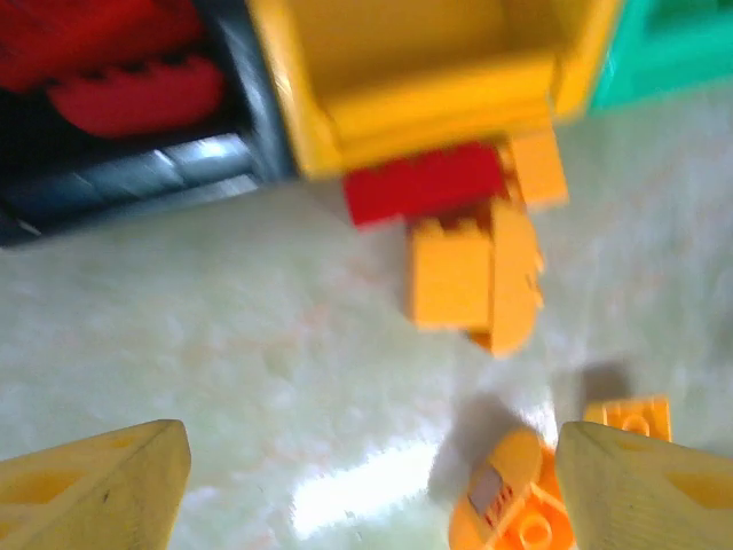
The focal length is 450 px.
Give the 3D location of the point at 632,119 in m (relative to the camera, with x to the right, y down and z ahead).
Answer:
(0.132, -0.077, 0.221)

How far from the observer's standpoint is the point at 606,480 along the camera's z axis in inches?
2.96

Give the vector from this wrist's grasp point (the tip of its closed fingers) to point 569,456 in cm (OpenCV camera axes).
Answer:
(3.9, 0.6, -0.8)

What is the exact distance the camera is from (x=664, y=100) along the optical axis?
221 mm

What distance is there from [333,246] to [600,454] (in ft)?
0.503

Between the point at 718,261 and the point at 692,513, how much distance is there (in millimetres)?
221

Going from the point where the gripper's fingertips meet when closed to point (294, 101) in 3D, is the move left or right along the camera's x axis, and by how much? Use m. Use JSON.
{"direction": "left", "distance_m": 0.025}

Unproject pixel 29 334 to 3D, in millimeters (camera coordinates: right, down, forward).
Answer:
(-155, 27, 204)

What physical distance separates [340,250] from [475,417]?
10.5 centimetres

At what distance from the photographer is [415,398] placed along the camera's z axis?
0.218 metres

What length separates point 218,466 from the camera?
0.697ft

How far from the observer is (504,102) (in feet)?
0.583

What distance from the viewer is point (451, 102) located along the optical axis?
0.173 meters

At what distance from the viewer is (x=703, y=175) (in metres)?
0.224

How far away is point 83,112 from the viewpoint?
169 millimetres

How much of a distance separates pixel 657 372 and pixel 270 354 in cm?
19.4

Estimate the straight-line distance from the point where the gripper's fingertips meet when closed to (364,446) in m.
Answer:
0.133

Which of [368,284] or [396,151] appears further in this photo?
[368,284]

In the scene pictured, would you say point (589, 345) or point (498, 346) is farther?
point (589, 345)

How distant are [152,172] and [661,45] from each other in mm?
200

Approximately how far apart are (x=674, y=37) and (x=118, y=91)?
0.703 ft

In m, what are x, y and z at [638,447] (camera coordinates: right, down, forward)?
(0.046, 0.029, 0.076)

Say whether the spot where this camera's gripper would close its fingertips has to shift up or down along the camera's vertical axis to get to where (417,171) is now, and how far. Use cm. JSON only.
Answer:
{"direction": "up", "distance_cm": 7.2}

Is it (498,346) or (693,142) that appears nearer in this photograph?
(498,346)

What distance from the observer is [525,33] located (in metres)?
0.196
